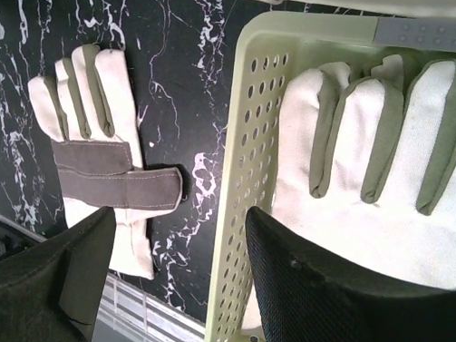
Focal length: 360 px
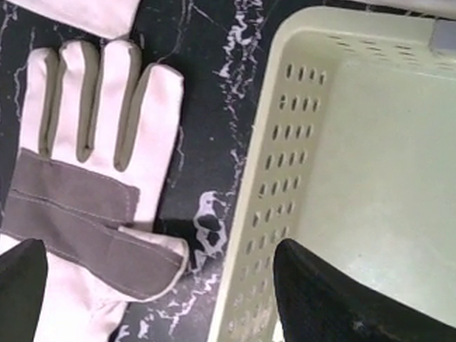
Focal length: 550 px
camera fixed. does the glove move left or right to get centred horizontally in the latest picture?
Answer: Right
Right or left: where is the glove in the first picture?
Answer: Left
